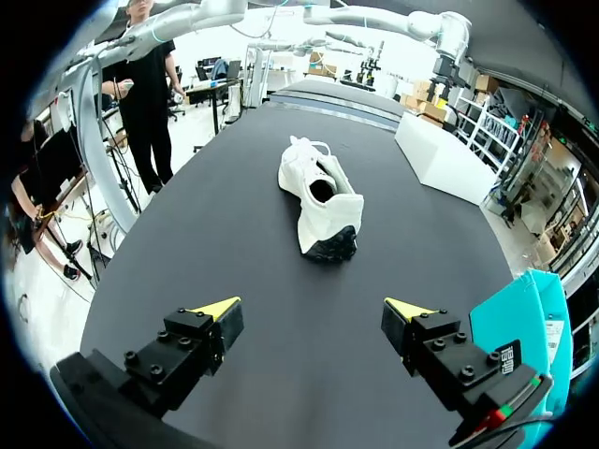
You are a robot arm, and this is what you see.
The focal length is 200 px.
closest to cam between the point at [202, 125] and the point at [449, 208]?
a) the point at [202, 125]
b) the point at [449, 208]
b
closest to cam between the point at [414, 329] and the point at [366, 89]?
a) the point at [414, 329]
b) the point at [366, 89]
a
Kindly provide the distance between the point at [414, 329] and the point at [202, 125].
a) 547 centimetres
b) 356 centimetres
b
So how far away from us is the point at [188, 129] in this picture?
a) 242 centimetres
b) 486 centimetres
a
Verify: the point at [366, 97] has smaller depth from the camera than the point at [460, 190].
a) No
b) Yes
a
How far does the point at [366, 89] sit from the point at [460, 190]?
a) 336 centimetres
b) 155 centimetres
a
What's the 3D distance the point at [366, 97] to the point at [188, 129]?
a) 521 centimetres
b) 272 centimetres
b
